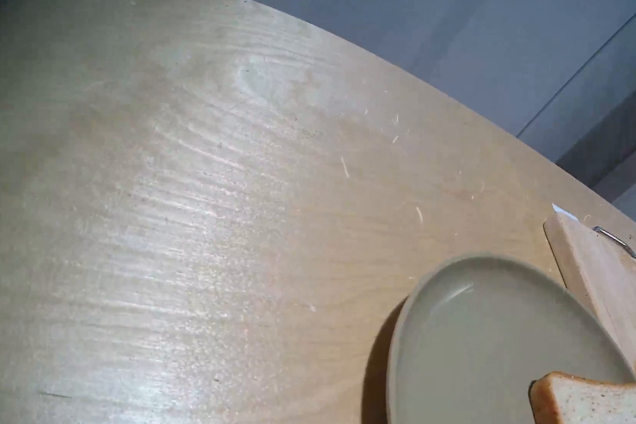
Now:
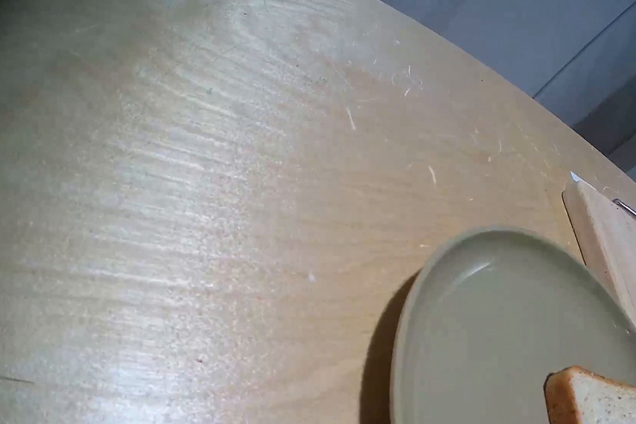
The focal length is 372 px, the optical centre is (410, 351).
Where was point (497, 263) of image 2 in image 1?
[478, 285]
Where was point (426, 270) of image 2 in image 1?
[413, 296]
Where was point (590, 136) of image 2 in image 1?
[573, 168]
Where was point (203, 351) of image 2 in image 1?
[219, 371]
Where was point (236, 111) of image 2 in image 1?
[243, 164]
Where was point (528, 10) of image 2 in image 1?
[514, 47]
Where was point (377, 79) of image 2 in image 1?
[368, 129]
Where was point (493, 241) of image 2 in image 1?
[474, 272]
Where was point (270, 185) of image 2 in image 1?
[275, 229]
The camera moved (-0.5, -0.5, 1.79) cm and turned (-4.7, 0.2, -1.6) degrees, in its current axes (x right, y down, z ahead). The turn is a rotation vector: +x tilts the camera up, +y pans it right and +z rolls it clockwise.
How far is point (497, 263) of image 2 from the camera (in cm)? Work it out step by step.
Match in image 1: (478, 285)
Lens distortion: small
With the camera's turn undone = (478, 285) rotated by (4.7, -0.2, 1.6) degrees = (480, 255)
Shift in x = 480 − 497 = -17 px
Pixels from centre = 480 − 410 = 70 px
Depth = (focal length × move right − pixels from centre × move ahead) ÷ shift = (372 × (-0.5) − 70 × 1.79) ÷ (-17) = (-186 − 125.3) ÷ (-17) = -311.3 ÷ (-17) = 18.3 cm
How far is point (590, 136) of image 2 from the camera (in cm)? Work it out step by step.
Match in image 1: (573, 168)
Lens distortion: too large to triangulate
Depth ≈ 186.2 cm
